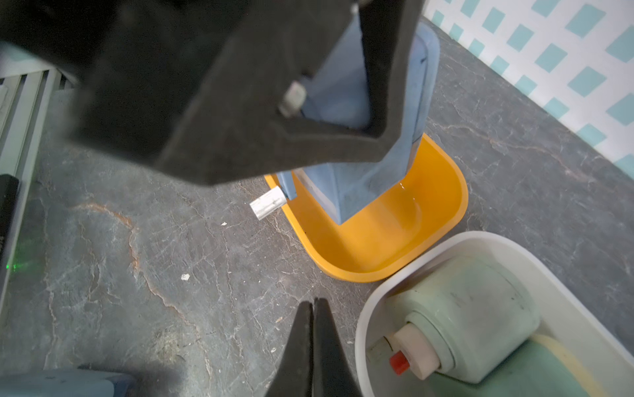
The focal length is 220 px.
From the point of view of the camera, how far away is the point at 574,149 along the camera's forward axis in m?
0.312

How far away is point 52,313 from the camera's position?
20.0 centimetres

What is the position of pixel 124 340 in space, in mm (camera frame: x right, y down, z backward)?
(-164, 120, -193)

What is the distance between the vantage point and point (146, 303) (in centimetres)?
20.7

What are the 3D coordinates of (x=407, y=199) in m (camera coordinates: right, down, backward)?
(0.112, 0.007, -0.261)

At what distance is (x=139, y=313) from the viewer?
203 millimetres

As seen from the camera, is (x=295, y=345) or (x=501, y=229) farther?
(x=501, y=229)

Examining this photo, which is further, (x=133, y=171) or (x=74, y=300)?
(x=133, y=171)

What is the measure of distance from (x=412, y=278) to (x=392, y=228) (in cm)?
7.8

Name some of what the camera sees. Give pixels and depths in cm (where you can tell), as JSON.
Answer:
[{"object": "white box", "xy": [364, 327], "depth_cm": 14.6}, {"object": "yellow box", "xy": [446, 213]}]

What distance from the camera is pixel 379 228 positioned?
24.3cm

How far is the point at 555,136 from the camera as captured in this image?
1.061 feet

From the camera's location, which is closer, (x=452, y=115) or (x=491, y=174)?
(x=491, y=174)

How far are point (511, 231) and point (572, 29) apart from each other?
1.029ft

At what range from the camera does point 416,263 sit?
166 millimetres

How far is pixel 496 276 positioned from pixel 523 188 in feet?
0.704

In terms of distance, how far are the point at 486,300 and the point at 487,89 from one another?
0.378 meters

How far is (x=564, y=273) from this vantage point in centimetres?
23.1
